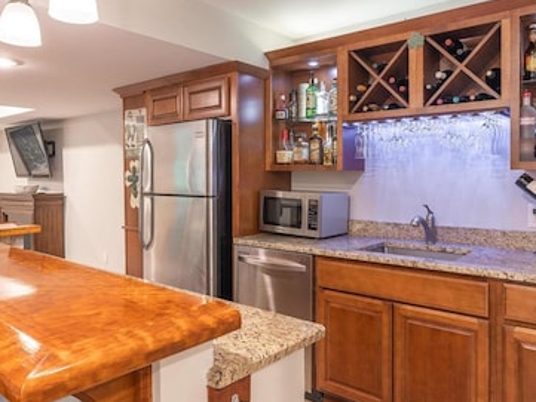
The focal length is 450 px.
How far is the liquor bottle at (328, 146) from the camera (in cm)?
302.9
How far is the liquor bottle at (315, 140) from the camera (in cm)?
307.2
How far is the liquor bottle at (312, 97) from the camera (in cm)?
308.6
